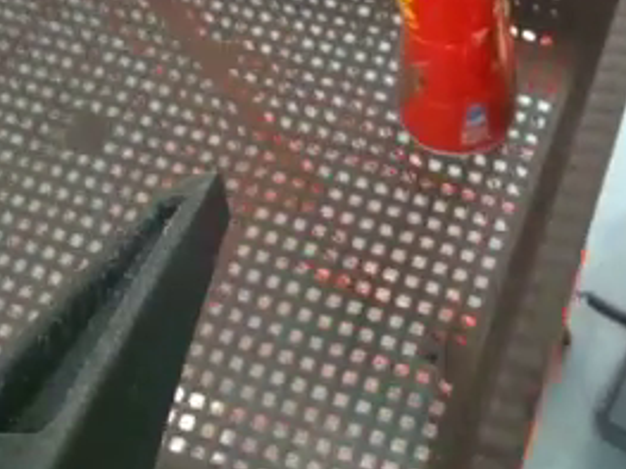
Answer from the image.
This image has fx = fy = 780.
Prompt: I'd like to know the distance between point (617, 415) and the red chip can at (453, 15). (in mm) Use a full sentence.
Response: The straight-line distance between point (617, 415) and the red chip can at (453, 15) is 861 millimeters.

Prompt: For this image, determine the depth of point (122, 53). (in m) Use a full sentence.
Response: Relative to the camera, point (122, 53) sits at a depth of 0.485 meters.

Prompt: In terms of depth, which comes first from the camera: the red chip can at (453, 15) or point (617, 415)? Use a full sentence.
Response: In the depth comparison of the red chip can at (453, 15) and point (617, 415), the closer one is the red chip can at (453, 15).

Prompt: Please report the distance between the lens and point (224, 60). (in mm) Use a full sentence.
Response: The camera sees point (224, 60) at a depth of 468 millimeters.

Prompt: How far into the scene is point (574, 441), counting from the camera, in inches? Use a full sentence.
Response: The range from the camera to point (574, 441) is 41.5 inches.

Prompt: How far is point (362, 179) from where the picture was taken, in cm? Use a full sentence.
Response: Seen from the camera, point (362, 179) lies at a depth of 41.9 centimeters.

